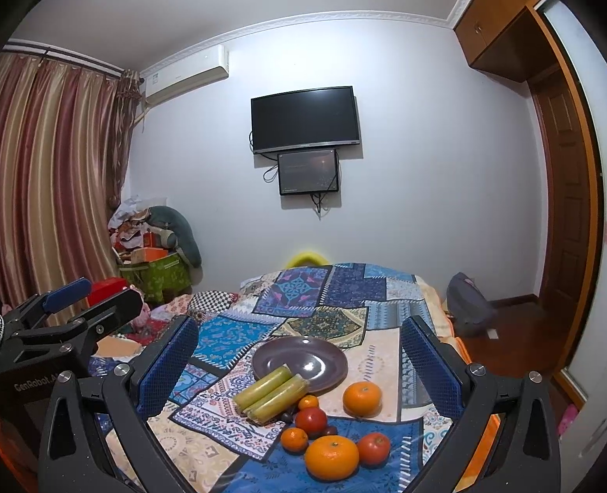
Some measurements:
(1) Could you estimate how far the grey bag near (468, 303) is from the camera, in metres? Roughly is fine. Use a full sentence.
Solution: The grey bag near (468, 303) is at a depth of 1.3 metres.
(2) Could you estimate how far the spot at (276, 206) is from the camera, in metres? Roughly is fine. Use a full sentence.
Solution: The spot at (276, 206) is at a depth of 1.7 metres.
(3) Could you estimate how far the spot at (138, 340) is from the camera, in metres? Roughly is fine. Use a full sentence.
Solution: The spot at (138, 340) is at a depth of 0.8 metres.
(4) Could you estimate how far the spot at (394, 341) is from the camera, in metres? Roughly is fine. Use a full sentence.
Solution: The spot at (394, 341) is at a depth of 0.5 metres.
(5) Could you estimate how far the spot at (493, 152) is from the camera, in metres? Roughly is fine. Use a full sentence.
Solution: The spot at (493, 152) is at a depth of 1.3 metres.
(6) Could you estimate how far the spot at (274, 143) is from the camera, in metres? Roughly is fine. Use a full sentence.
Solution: The spot at (274, 143) is at a depth of 1.5 metres.
